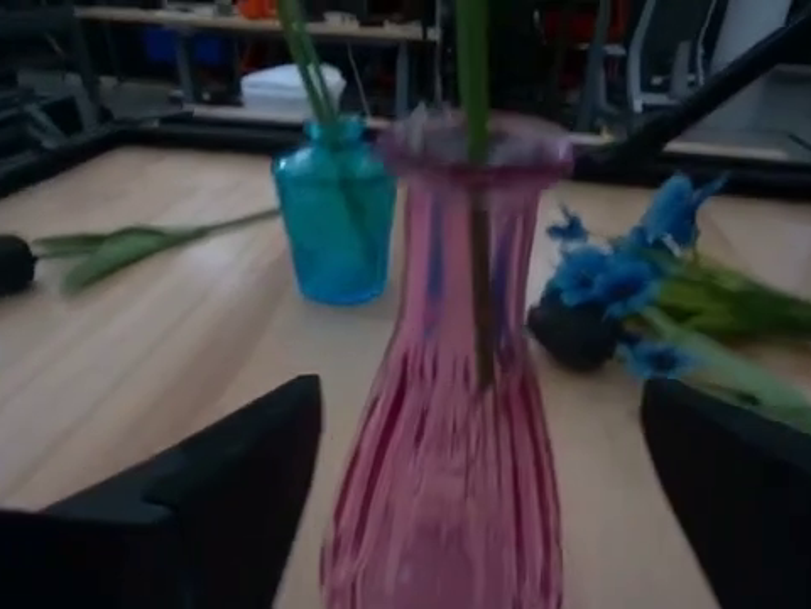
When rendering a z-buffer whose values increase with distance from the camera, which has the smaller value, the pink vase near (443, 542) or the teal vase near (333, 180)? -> The pink vase
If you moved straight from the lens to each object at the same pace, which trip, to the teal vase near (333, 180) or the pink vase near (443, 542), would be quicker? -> The pink vase
